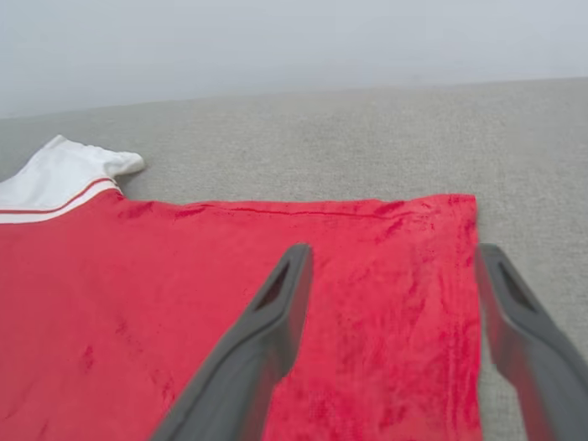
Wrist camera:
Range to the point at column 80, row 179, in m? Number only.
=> 0.397
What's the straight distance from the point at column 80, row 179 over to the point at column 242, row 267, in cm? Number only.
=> 19.2
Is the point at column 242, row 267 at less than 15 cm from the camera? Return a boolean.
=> False
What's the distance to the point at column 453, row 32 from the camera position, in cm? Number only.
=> 54.5
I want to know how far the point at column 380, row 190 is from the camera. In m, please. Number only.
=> 0.313
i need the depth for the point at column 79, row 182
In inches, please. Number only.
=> 15.6
